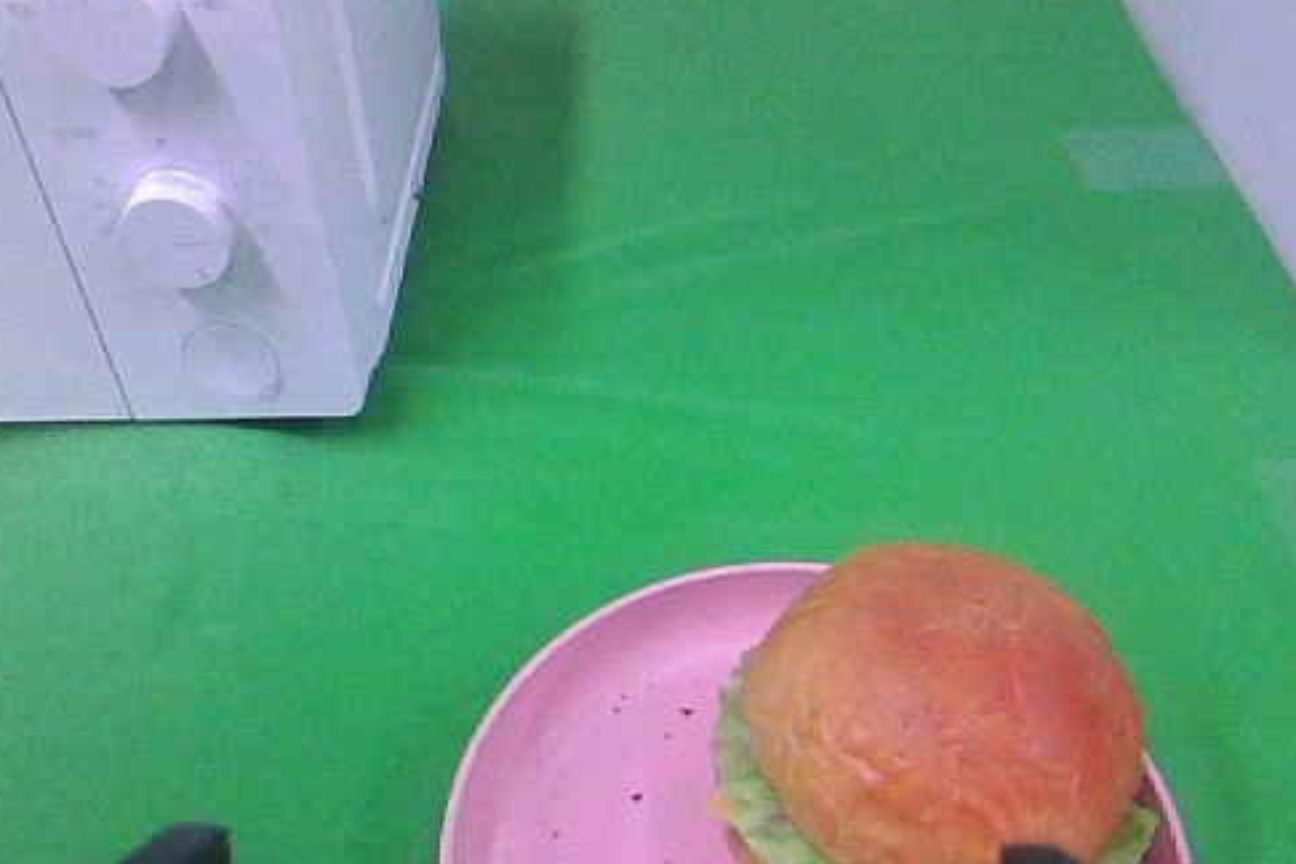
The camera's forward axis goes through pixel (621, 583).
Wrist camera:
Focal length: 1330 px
Along the camera axes (x right, y down, z forward), how far is the burger from the camera in each direction? Give signed values in cm.
Answer:
7.5, 3.2, 32.2
Camera-frame coordinates of the white dial knob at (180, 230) (x right, y down, z forward), in cm?
Answer:
-14.7, -11.6, 44.5
From the gripper camera's point of view, where exactly is the round button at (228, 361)? Please answer with x, y, z in cm using the axes x right, y down, z forward.
Answer:
-14.9, -8.2, 50.5
